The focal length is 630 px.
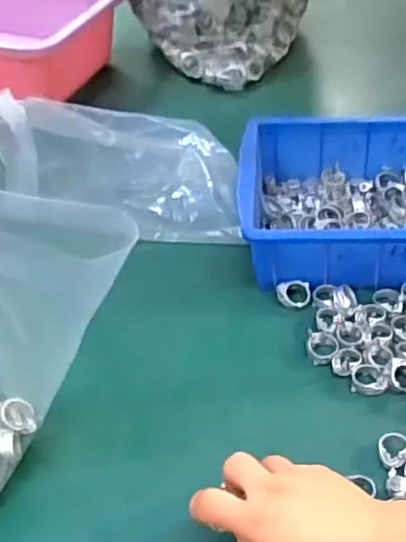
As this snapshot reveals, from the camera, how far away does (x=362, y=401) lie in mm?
486

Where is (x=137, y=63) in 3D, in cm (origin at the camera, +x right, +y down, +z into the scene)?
(-7.5, -25.1, 90.7)

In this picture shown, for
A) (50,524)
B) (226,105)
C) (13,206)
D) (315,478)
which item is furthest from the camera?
(226,105)

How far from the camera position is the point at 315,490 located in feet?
1.193

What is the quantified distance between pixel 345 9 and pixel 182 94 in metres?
0.315

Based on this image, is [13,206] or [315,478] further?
[315,478]

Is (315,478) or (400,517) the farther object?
(315,478)

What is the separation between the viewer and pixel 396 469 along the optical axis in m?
0.428

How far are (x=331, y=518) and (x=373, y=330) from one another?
0.222 m

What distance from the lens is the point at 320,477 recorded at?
0.377 metres

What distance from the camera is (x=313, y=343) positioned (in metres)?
0.530

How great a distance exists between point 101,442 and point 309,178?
359mm

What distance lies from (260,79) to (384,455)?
0.549m

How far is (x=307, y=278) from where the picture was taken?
0.571m

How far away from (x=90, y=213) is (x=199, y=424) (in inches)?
8.70

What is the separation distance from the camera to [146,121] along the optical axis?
2.276 feet

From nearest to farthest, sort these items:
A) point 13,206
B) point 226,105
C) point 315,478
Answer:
1. point 13,206
2. point 315,478
3. point 226,105

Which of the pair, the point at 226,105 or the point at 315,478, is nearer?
the point at 315,478

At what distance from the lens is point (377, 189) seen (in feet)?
2.149

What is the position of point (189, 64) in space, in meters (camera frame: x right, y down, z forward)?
(-0.009, -0.239, 0.856)

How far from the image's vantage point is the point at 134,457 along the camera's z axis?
473mm

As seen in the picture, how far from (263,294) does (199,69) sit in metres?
0.372

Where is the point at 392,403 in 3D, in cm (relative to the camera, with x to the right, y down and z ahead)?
(15.2, 10.5, 48.3)
